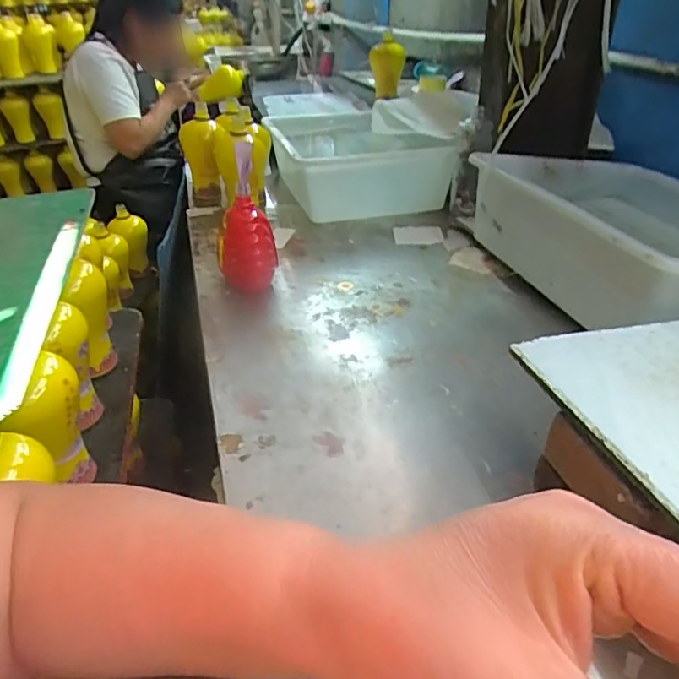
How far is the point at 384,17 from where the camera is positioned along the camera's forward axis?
8.176ft

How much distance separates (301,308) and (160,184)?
1.106 m

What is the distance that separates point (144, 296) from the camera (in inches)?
63.55

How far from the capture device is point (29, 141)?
1.858 m

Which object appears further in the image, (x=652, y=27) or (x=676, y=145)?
(x=676, y=145)

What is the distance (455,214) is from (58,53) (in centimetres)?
127.7

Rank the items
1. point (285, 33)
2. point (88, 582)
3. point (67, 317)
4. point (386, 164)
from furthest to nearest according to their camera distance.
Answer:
1. point (285, 33)
2. point (386, 164)
3. point (67, 317)
4. point (88, 582)

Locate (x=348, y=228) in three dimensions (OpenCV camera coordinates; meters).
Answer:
(0.020, -0.247, 1.190)

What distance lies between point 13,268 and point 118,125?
94.3 cm

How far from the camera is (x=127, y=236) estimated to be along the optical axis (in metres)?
1.527

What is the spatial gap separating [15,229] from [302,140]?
0.937m

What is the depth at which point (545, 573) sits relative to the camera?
0.145m

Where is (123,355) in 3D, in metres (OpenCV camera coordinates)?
(-0.364, 0.028, 0.902)

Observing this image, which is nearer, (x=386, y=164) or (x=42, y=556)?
(x=42, y=556)

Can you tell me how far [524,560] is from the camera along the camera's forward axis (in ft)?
0.488

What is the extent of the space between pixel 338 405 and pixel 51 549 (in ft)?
1.424

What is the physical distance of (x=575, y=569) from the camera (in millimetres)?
143

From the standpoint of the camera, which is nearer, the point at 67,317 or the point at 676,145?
the point at 67,317

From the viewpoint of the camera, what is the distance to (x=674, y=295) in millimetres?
620

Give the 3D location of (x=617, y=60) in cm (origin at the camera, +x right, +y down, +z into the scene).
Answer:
(54.1, -54.3, 104.2)

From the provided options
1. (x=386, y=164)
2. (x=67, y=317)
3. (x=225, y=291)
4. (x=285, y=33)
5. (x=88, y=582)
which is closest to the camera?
(x=88, y=582)

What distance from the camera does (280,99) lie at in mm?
1741

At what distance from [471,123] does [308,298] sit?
1.610ft
